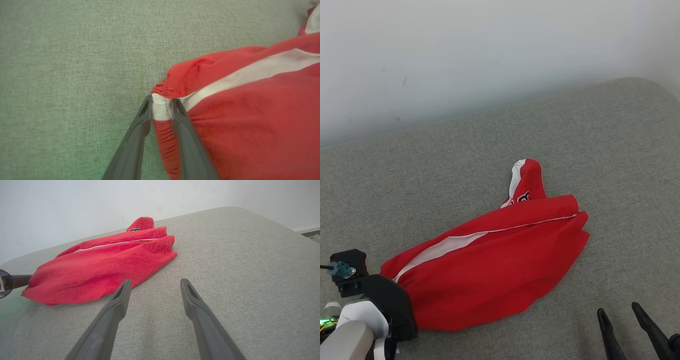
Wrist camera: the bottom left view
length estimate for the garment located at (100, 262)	0.27 m
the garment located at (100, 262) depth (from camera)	0.20 m
